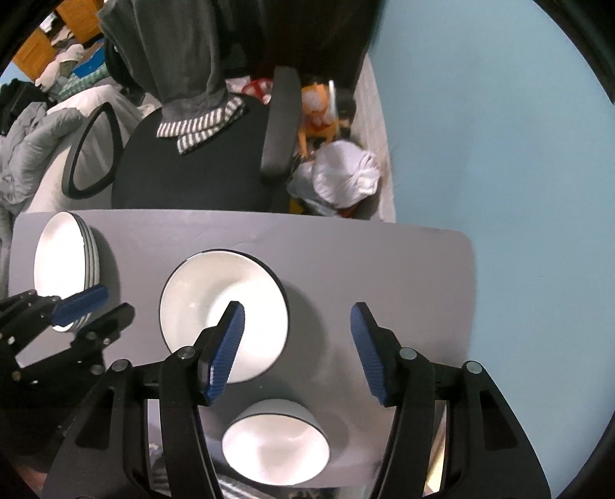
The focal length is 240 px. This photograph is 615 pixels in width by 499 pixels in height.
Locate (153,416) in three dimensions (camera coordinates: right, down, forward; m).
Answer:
(-0.189, 0.218, 0.211)

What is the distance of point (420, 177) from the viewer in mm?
390

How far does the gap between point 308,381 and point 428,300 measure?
0.156 m

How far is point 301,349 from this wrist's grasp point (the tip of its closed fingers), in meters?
0.116

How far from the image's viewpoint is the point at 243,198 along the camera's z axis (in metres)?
0.471

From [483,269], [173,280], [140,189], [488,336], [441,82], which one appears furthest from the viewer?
[140,189]

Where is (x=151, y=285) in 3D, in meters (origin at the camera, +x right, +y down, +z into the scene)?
(-0.169, 0.041, 0.235)

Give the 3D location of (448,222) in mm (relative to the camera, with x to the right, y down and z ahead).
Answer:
(225, -41, 306)

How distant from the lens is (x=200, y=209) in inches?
18.62

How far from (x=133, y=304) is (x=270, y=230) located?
0.623ft

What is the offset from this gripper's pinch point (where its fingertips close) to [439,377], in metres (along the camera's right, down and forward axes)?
(0.051, 0.010, -0.062)

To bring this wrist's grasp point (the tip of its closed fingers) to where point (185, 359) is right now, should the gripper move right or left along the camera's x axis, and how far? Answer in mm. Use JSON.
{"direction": "left", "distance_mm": 42}

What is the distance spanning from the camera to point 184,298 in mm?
192

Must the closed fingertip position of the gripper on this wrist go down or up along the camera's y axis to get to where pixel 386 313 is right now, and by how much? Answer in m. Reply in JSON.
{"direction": "down", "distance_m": 0.030}

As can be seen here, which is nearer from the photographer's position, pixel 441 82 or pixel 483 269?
pixel 483 269

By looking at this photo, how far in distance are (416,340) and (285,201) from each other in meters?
0.566

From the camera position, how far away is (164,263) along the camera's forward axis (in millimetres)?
239

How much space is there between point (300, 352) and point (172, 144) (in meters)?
0.547

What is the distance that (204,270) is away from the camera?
0.192 meters

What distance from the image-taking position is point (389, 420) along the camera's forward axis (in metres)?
0.210

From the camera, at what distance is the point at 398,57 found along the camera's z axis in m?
0.389

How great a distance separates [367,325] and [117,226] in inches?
12.13

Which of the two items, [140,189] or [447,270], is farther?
[140,189]

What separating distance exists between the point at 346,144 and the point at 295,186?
0.191 meters

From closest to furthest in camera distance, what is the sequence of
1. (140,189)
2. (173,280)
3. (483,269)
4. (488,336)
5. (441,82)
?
(173,280) < (488,336) < (483,269) < (441,82) < (140,189)

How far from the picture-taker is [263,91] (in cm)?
79.5
